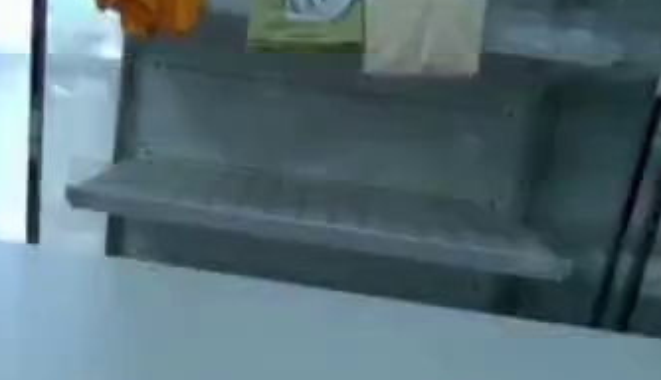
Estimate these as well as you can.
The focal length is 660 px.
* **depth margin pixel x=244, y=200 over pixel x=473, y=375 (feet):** 2.5
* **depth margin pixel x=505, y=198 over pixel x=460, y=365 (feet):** 3.4
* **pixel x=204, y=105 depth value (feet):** 5.0
